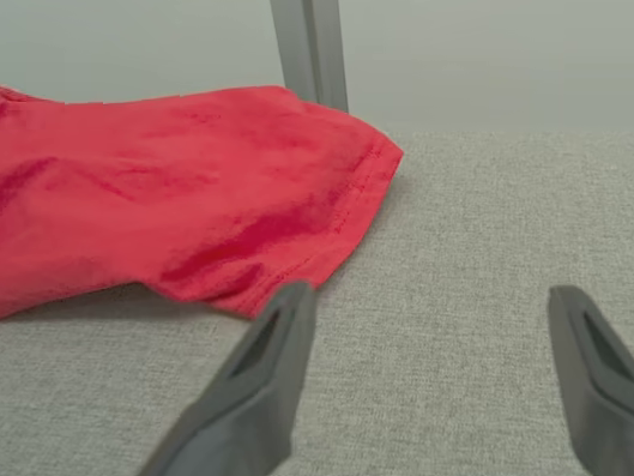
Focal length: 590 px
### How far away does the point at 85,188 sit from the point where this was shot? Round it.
28 cm

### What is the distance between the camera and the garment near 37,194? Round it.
28 cm

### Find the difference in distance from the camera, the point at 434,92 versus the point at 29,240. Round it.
44 cm

